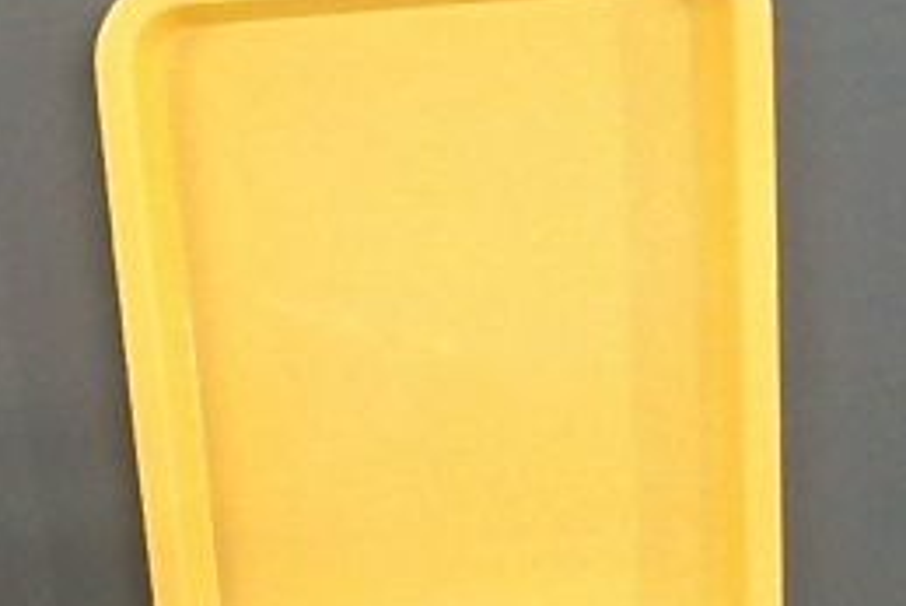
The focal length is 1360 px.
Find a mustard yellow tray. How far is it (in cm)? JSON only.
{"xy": [446, 331], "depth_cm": 57.9}
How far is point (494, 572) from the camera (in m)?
0.60
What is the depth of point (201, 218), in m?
0.57
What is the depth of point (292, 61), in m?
0.56
